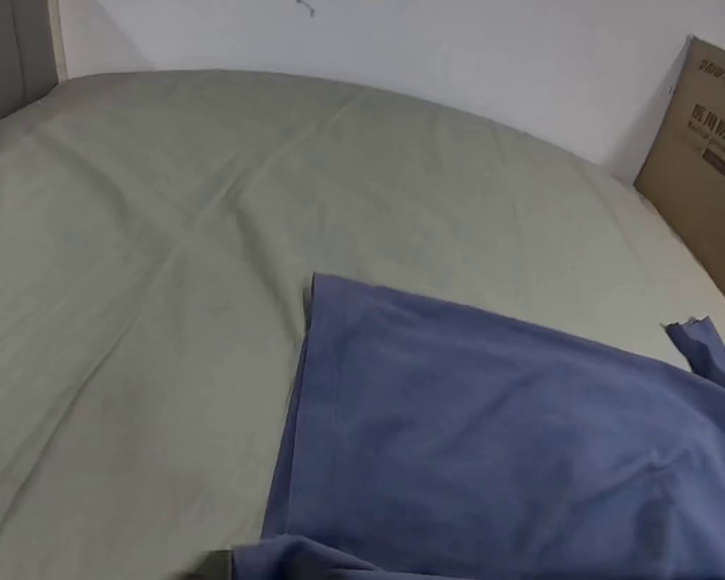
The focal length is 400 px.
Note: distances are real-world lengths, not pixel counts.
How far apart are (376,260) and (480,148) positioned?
44.0cm

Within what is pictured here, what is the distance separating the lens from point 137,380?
178 mm

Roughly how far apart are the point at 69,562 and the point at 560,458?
0.850 ft

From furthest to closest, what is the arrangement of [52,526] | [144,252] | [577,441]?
1. [144,252]
2. [577,441]
3. [52,526]

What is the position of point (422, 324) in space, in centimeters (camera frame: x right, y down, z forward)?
(3.9, 2.1, 26.0)

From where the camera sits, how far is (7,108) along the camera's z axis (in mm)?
551

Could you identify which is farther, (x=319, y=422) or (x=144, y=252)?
(x=144, y=252)

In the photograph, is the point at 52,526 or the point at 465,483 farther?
the point at 465,483

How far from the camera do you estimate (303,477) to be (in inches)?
6.40

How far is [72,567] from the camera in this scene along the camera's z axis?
10.2 centimetres

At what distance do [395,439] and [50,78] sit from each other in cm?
104.1

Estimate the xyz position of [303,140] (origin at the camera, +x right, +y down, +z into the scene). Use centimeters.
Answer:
(-6.4, -18.4, 47.7)

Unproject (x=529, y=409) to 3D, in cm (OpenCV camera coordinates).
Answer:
(10.6, 6.7, 23.2)

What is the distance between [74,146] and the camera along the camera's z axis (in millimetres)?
389

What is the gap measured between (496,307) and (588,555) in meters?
0.18

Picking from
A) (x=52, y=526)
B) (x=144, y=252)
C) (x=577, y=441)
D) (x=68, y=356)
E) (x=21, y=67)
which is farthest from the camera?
(x=21, y=67)

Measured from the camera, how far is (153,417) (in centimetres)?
16.5

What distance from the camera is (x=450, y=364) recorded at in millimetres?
241

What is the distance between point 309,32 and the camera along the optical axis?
793mm

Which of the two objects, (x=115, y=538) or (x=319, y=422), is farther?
(x=319, y=422)

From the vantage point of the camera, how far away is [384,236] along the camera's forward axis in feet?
1.10

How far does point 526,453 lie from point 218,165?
0.36 m

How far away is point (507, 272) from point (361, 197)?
0.15 metres
